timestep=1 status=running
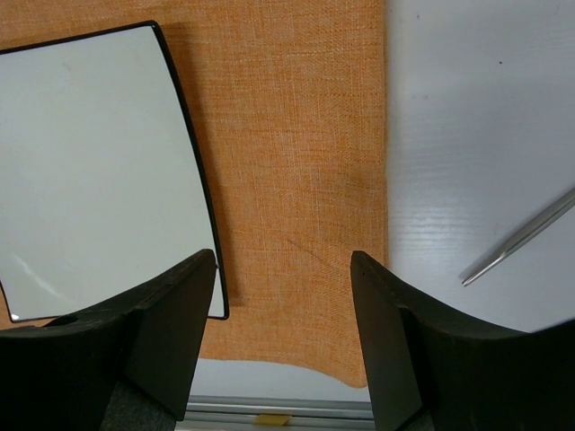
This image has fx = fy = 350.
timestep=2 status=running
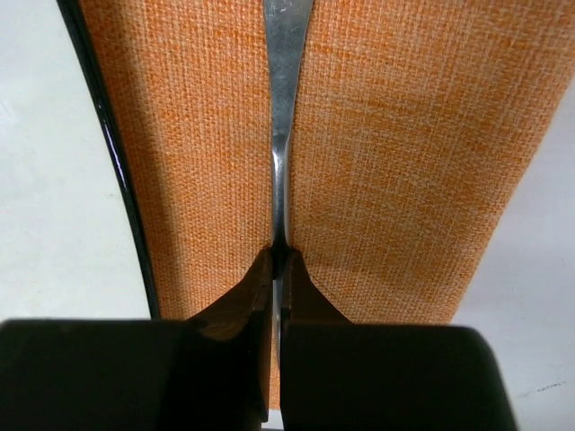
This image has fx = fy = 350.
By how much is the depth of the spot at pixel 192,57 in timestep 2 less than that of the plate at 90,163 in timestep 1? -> 6.5 inches
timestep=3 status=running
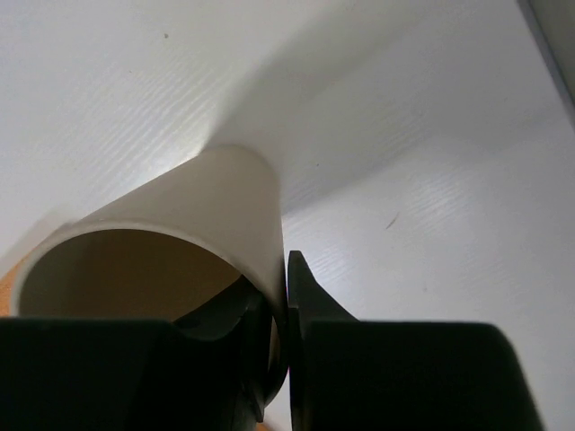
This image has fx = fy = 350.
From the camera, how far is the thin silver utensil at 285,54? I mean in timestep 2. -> Approx. 4.0 inches
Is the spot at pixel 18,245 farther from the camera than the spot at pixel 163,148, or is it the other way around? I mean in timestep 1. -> The spot at pixel 18,245
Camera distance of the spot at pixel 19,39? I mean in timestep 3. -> Approx. 7.6 inches
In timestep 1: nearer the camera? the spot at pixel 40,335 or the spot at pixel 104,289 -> The spot at pixel 40,335
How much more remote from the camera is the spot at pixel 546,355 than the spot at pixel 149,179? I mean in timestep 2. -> Approx. 2.6 inches
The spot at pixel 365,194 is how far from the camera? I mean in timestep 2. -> Approx. 4.9 inches
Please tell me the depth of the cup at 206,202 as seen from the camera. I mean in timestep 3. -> Approx. 4.6 inches
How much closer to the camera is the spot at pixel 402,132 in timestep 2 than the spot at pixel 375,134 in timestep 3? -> 3.8 inches
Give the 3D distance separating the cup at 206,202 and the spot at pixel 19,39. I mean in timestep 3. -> Approx. 6.8 inches
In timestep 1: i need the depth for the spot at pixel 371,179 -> Approx. 9.0 inches
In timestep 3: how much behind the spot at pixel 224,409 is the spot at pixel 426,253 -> Approx. 7.1 inches
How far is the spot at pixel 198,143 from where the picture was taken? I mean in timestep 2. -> Approx. 4.6 inches
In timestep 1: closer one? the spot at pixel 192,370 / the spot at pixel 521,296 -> The spot at pixel 192,370
